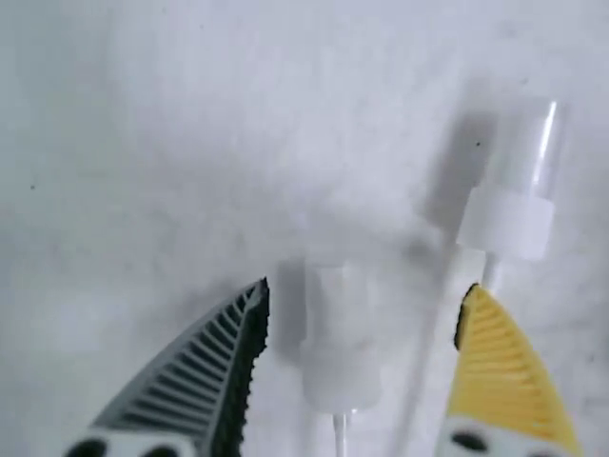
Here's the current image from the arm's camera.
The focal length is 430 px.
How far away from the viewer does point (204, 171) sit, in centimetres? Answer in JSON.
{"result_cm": 13.1}
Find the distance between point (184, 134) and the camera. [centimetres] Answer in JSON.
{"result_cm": 13.0}
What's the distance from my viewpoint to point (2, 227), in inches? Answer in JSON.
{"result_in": 5.2}
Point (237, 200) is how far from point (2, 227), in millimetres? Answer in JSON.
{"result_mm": 73}
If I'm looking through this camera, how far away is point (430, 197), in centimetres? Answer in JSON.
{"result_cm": 13.0}
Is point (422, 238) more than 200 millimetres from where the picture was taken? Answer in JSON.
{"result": false}
